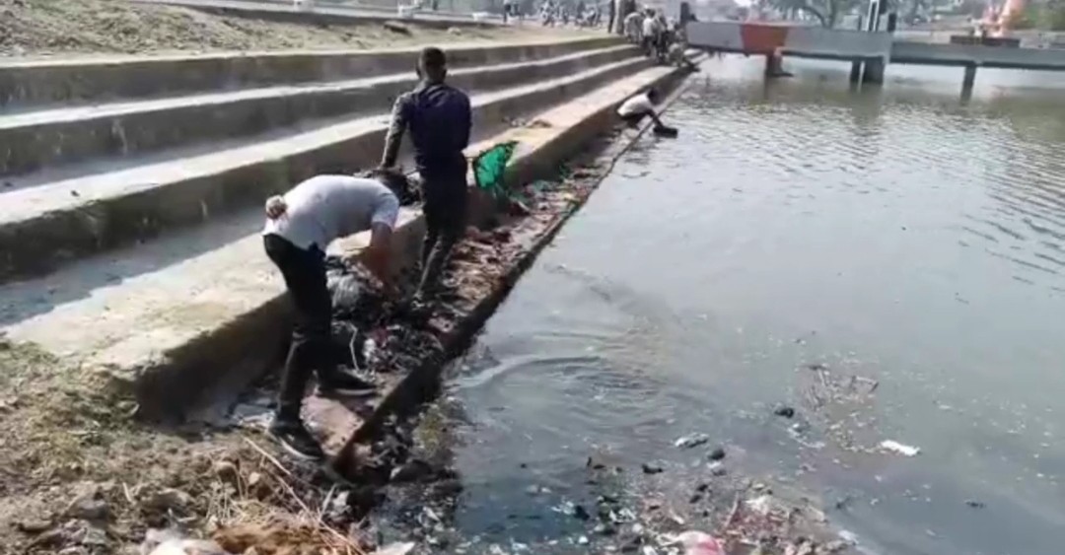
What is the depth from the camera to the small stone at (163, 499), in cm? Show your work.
Edges: (139, 502), (193, 501)
Real span across the line of sight ≈ 22.8 cm
Span in the image = sqrt((193 - 139)^2 + (502 - 501)^2) = 54 px
Focal length ≈ 1020 px
Distance from the camera = focal length * real span / span in the image = 1020 * 22.8 / 54 = 430.7 cm
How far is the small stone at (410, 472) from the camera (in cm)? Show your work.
Edges: (389, 480), (431, 464)
Real span across the line of sight ≈ 24.1 cm
Span in the image = sqrt((431 - 389)^2 + (480 - 464)^2) = 45 px
Distance from the camera = focal length * real span / span in the image = 1020 * 24.1 / 45 = 546.3 cm
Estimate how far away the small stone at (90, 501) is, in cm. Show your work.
Edges: (64, 512), (110, 512)
Real span across the line of sight ≈ 18.2 cm
Span in the image = 110 - 64 = 46 px
Distance from the camera = focal length * real span / span in the image = 1020 * 18.2 / 46 = 403.6 cm
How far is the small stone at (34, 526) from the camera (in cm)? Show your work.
Edges: (16, 525), (52, 526)
Real span across the line of sight ≈ 13.5 cm
Span in the image = sqrt((52 - 16)^2 + (526 - 525)^2) = 36 px
Distance from the camera = focal length * real span / span in the image = 1020 * 13.5 / 36 = 382.5 cm
